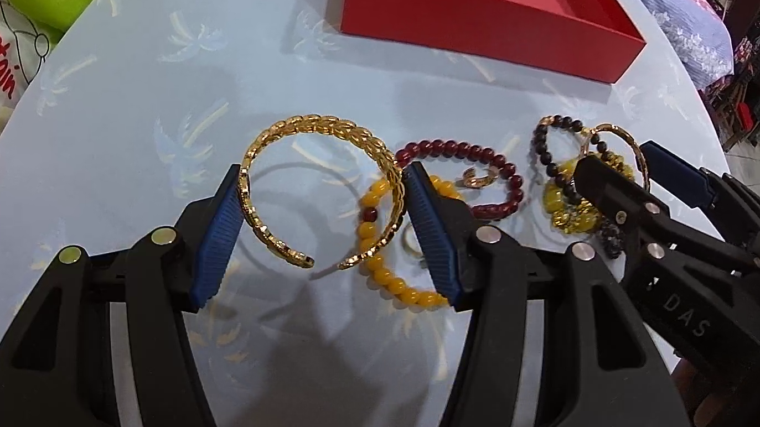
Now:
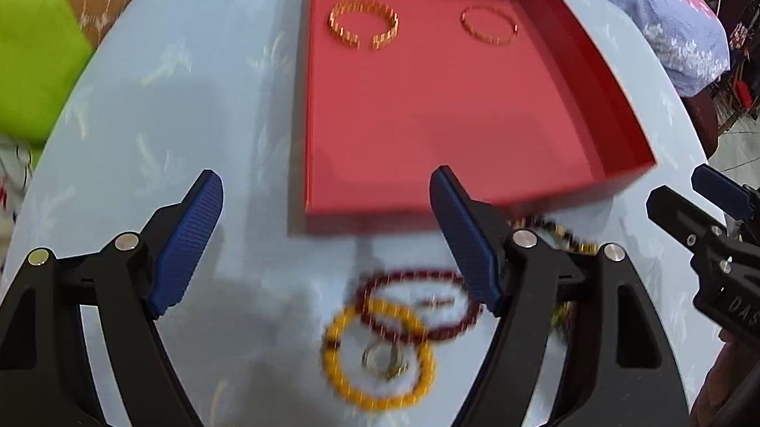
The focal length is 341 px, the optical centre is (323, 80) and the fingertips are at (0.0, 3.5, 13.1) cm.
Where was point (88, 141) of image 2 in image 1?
[119, 18]
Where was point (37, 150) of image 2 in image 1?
[57, 36]
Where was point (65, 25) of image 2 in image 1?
out of view
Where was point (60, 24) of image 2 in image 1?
out of view
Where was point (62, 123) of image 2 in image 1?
[92, 7]
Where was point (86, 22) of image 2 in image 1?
out of view
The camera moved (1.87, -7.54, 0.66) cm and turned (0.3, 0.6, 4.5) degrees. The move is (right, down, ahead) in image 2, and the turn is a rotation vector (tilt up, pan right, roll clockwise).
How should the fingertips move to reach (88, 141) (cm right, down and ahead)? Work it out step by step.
In image 1: (119, 18)
Lens distortion: too large to triangulate
Depth by eye ≈ 20.2 cm
Right of the camera ≈ -17.0 cm
Down from the camera ≈ 4.4 cm
Offset = (right, down, depth) - fingertips = (-17.0, 4.4, 20.2) - (0.0, 3.5, 13.1) = (-17.0, 0.9, 7.1) cm
Would closing now pinch that exact spot? no
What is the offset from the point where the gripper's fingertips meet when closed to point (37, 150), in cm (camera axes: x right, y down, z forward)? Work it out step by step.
In image 1: (57, 36)
Lens distortion: too large to triangulate
Depth by eye ≈ 21.3 cm
Right of the camera ≈ -24.7 cm
Down from the camera ≈ 6.0 cm
Offset = (right, down, depth) - fingertips = (-24.7, 6.0, 21.3) - (0.0, 3.5, 13.1) = (-24.7, 2.5, 8.2) cm
Would closing now pinch that exact spot? no
